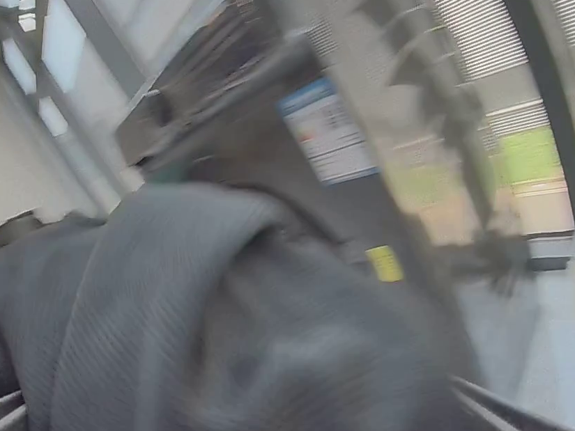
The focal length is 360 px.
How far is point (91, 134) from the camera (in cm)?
292.4
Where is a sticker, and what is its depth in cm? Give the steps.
Location: (334, 145)
Endpoints: (300, 88), (352, 177)
Apparent size = sqrt((352 - 300)^2 + (177 - 88)^2) = 103 px
Real size ≈ 10.7 cm
Distance = focal length * real size / apparent size = 360 * 10.7 / 103 = 37.4 cm
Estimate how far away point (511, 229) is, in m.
0.565
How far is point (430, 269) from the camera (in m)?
0.373
